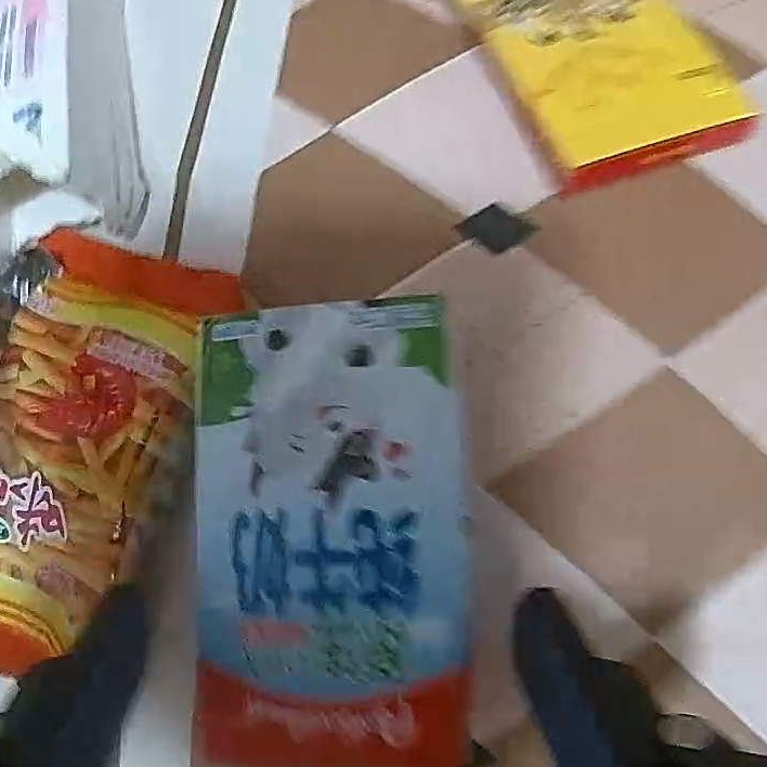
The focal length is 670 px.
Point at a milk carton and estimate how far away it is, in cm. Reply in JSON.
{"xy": [328, 524], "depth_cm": 12.2}
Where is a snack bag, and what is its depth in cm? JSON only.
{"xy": [41, 449], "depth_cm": 16.1}
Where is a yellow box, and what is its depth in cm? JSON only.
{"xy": [584, 37], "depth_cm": 14.5}
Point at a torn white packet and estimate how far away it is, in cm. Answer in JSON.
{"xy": [41, 69], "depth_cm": 15.9}
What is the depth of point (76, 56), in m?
0.164
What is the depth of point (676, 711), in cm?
12.8
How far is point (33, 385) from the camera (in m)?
0.162
